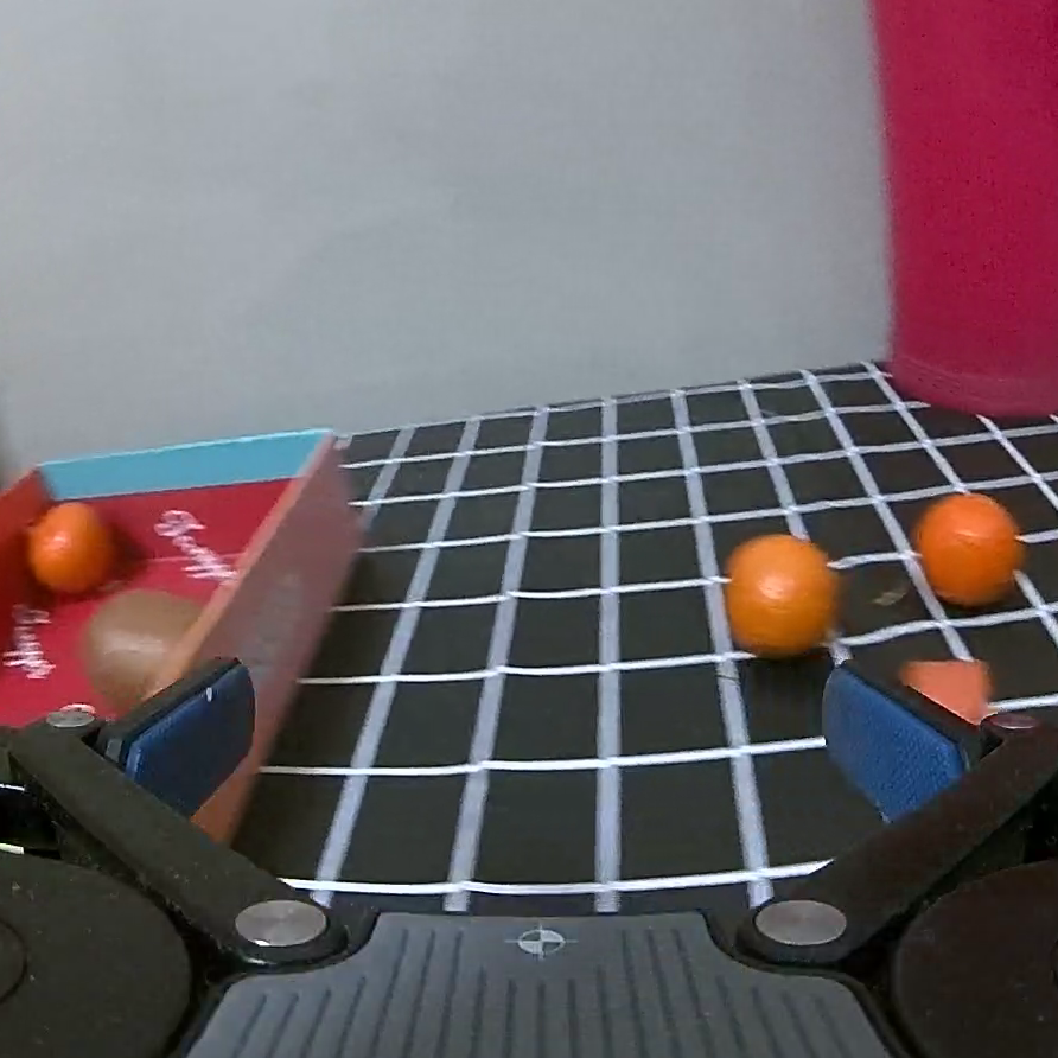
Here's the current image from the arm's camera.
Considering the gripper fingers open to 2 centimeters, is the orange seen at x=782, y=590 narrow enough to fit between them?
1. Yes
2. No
2
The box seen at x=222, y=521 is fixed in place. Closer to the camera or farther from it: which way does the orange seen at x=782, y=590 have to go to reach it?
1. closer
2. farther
2
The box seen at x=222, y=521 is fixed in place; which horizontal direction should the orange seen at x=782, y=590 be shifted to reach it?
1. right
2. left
2
